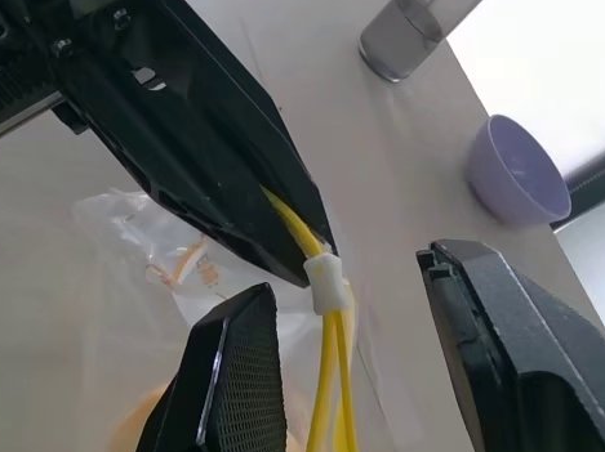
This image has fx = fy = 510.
> Estimate depth: point (128,50). Give it in inches. Roughly is fine.
roughly 4 inches
> How far from the camera would you say point (345,27) is, in inches? Roughly is fine.
roughly 23 inches
> distance point (1,12) and point (470,352)
Give it in inches. Roughly is fine.
roughly 5 inches
> What is the distance between the camera and point (1,12), in inches? Roughly is fine.
roughly 4 inches
> Point (373,425) or point (485,273), which one's closer?
point (485,273)
